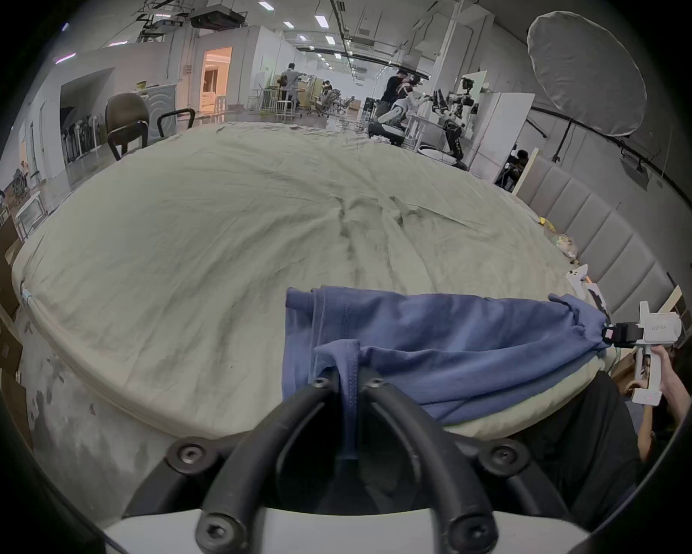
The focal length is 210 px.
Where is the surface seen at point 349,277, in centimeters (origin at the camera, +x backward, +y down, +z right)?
(-22.0, 0.0, 0.3)

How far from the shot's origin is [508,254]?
1.239ft

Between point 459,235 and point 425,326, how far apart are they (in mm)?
273

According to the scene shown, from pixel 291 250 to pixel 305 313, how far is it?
0.092m

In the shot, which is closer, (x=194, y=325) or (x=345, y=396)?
(x=345, y=396)

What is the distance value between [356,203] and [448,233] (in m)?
0.174

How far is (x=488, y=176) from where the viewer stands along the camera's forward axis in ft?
7.884

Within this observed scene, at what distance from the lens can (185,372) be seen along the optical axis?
11.8 cm

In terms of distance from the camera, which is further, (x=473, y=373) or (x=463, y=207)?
(x=463, y=207)

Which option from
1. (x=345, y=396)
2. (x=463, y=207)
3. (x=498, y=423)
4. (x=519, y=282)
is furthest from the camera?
(x=463, y=207)

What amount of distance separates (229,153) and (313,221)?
0.374 meters

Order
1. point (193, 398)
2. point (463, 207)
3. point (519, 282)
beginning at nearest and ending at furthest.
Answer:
point (193, 398)
point (519, 282)
point (463, 207)

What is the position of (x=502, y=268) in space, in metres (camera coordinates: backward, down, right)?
(-0.324, -0.016, 0.289)

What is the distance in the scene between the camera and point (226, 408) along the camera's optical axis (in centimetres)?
11.2

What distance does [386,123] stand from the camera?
10.943 feet

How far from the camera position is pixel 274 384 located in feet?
0.438

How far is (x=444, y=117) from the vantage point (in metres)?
2.020

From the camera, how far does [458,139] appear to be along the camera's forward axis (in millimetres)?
2212

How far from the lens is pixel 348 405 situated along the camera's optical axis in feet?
0.279

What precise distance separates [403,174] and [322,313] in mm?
534

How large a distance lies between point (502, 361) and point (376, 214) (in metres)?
0.264

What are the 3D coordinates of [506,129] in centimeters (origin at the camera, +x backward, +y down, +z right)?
(-190.9, -207.2, 224.0)

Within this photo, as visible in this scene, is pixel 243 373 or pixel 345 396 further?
pixel 243 373
